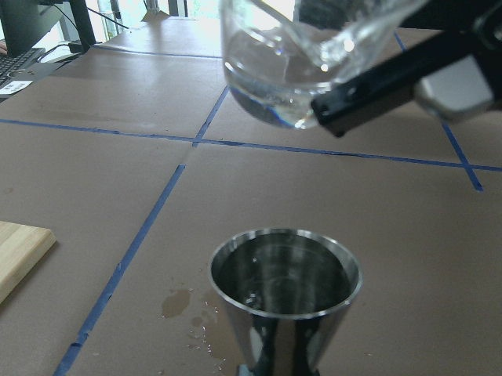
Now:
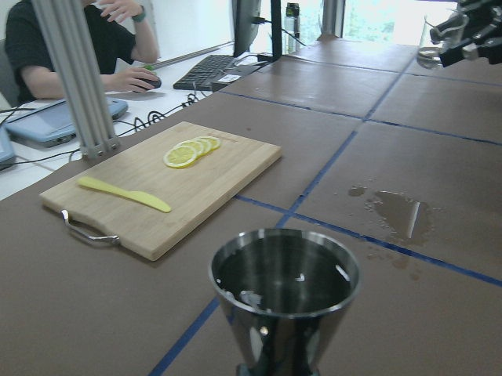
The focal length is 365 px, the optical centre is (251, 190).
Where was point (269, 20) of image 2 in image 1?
[67, 1]
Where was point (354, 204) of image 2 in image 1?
[171, 337]
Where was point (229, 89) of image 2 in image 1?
[1, 111]
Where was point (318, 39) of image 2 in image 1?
[143, 19]
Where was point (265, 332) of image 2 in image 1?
on the gripper
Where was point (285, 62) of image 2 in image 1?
[96, 56]
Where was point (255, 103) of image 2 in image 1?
[35, 134]
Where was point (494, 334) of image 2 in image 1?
out of view
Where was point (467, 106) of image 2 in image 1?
hidden
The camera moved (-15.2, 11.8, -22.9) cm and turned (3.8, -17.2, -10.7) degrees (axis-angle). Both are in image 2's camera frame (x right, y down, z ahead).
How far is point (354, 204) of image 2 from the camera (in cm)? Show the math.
In image 1: (171, 337)
Lens distortion: small
With the camera's turn undone = (171, 337) rotated by (-3.8, 17.2, 10.7) degrees = (253, 353)
Parallax in y = 353 - 204 = 149 px
Pixels from centre = 353 - 190 = 163 px
Depth = (focal length * move down - pixels from centre * move ahead) / parallax = (365 * 11.8 - 163 * (-22.9)) / 149 = (4307 - (-3732.7)) / 149 = 8039.7 / 149 = 54.0 cm
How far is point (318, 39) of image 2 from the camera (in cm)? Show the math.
In image 1: (143, 19)
Lens distortion: small
With the camera's turn undone = (143, 19) rotated by (-3.8, 17.2, 10.7) degrees = (286, 46)
Parallax in x = 286 - 318 = -32 px
Pixels from centre = 286 - 251 = 35 px
Depth = (focal length * move right - pixels from centre * move ahead) / parallax = (365 * (-15.2) - 35 * (-22.9)) / (-32) = (-5548 - (-801.5)) / (-32) = -4746.5 / (-32) = 148.3 cm
